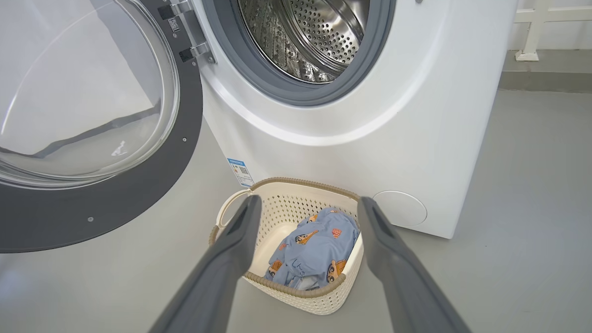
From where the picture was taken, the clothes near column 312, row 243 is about 41.6 cm away.
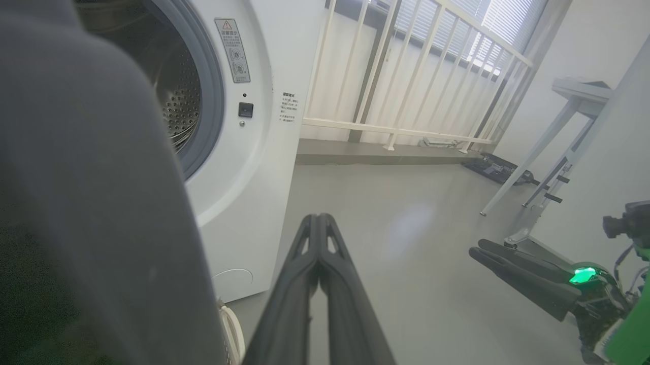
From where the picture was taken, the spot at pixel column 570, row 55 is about 177.9 cm away.
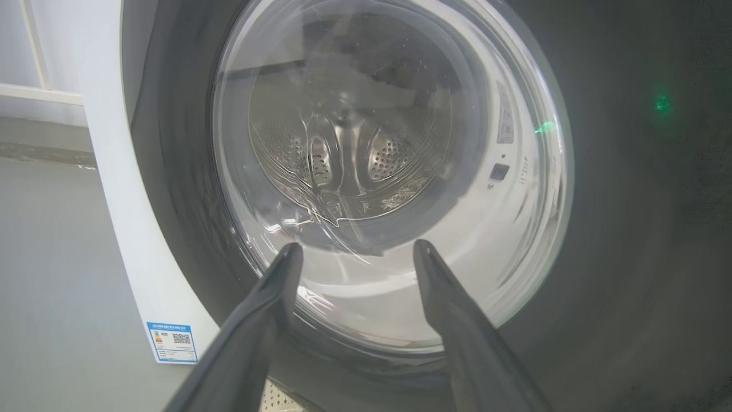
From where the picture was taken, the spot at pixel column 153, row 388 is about 46.2 cm away.
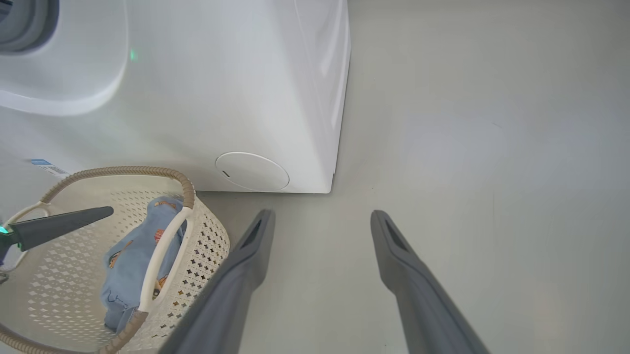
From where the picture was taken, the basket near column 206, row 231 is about 31.6 cm away.
